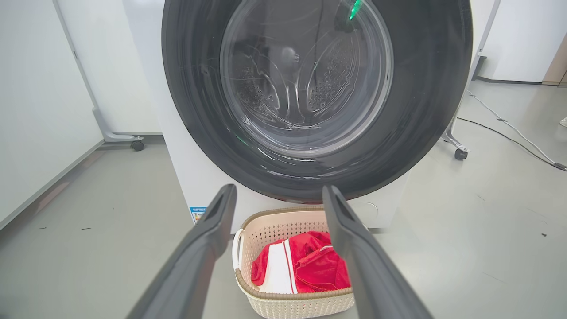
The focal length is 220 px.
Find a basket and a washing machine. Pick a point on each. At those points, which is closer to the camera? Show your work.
Basket: at (270, 226), depth ≈ 55.4 cm
Washing machine: at (308, 87), depth ≈ 45.5 cm
Compare the depths: 45.5 < 55.4
Answer: washing machine
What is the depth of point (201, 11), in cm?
33.8
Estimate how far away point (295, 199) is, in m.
0.462
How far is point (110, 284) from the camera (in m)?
0.523
